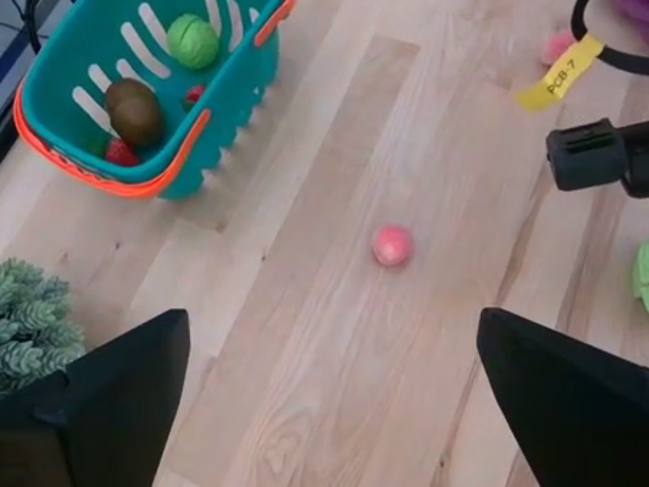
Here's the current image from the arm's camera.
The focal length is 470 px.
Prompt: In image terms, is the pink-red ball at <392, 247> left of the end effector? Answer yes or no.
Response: No.

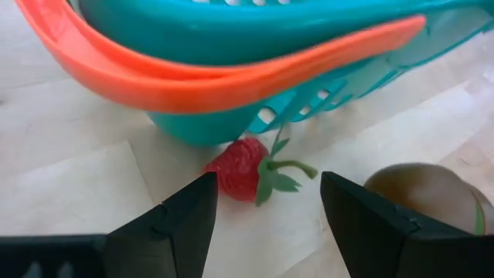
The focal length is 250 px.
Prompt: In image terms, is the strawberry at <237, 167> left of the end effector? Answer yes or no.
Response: Yes.

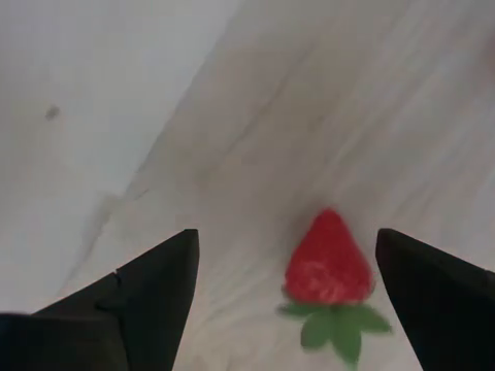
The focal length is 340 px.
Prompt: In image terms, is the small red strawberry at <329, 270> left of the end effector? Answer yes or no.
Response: No.

